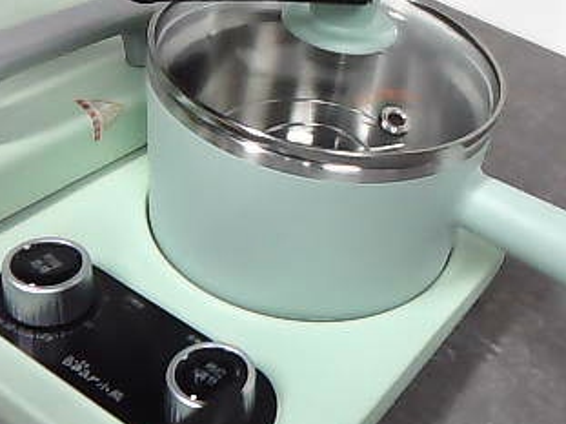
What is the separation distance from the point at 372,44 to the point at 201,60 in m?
0.088

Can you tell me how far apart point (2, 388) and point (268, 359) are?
10.1 cm

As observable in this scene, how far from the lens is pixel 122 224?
41.1cm

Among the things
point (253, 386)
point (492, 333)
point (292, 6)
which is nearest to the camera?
point (253, 386)

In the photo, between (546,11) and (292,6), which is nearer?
(292,6)

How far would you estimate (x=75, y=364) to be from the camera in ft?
1.117

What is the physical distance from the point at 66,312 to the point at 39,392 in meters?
0.035

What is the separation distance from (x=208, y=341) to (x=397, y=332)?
0.086 metres

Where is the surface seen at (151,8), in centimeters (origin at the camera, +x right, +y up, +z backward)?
(-6.4, 10.2, -42.7)

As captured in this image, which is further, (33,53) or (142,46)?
(142,46)

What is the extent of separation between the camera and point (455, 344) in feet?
1.462

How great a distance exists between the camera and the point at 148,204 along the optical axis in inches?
16.74

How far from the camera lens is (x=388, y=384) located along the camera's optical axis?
351 millimetres

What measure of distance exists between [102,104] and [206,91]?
0.212 feet

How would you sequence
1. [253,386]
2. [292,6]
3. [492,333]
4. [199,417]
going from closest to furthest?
[199,417]
[253,386]
[292,6]
[492,333]

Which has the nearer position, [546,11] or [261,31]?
[261,31]

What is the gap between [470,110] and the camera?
0.381 m

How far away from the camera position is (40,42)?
1.285 ft

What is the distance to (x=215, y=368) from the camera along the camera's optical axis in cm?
32.3

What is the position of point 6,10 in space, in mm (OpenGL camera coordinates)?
(-152, 113, -489)

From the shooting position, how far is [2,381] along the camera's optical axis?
334 mm

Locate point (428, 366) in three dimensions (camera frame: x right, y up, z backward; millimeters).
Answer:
(77, -83, -432)

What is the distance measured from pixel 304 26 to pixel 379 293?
123 mm
